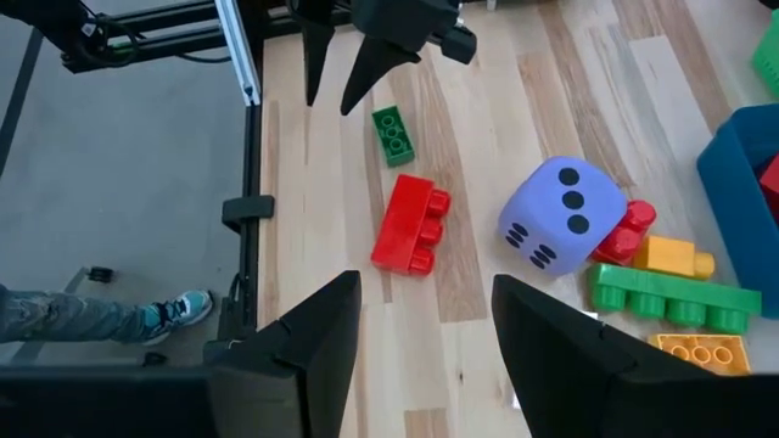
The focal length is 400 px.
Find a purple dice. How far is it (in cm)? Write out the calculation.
Position in the image: (566, 207)
Edges: (522, 257), (599, 171)
Span in the image = √((599 - 522)² + (257 - 171)²) = 115 px
Physical span ≈ 10.1 cm
Distance = focal length · physical span / span in the image = 400 · 10.1 / 115 = 35.1 cm
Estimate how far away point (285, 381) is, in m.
0.053
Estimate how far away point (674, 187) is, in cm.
39.8
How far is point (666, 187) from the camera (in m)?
0.399
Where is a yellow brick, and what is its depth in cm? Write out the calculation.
Position in the image: (666, 256)
Edges: (672, 274), (678, 239)
Span in the image = √((678 - 672)² + (274 - 239)²) = 36 px
Physical span ≈ 3.2 cm
Distance = focal length · physical span / span in the image = 400 · 3.2 / 36 = 35.6 cm
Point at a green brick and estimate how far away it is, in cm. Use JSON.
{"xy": [387, 122], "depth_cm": 44.6}
